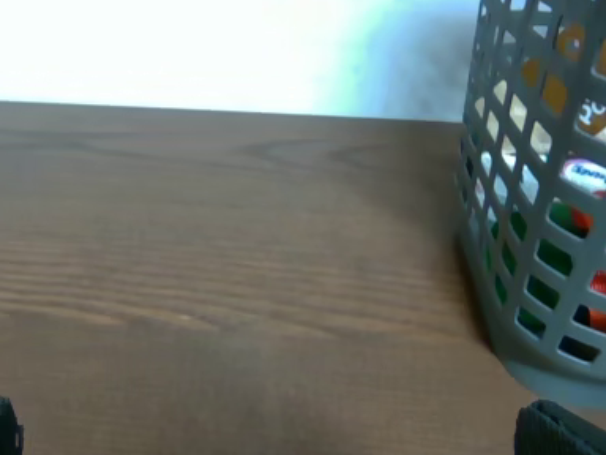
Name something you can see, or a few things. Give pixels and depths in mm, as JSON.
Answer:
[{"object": "white wall", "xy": [153, 26], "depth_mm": 560}, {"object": "container", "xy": [518, 198], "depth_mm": 278}]

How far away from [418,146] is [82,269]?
1.207ft

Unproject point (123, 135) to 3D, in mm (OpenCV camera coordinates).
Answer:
(-193, -99, 543)

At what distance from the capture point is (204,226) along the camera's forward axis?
0.416m

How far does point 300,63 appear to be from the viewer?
586 millimetres

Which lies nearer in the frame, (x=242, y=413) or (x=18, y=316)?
(x=242, y=413)

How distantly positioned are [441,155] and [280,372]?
33.5cm

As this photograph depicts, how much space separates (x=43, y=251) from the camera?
37.4 centimetres

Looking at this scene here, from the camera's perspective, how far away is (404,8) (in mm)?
554

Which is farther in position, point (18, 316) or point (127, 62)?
point (127, 62)

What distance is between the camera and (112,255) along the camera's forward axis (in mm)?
379

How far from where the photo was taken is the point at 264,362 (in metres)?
0.306

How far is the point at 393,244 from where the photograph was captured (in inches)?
16.38

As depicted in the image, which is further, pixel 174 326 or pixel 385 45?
pixel 385 45

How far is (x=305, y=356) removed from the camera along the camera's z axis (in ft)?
1.028

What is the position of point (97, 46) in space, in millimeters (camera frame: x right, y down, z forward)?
(-234, -205, 570)

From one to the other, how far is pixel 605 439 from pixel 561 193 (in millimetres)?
182

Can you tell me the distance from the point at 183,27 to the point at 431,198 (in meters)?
0.325
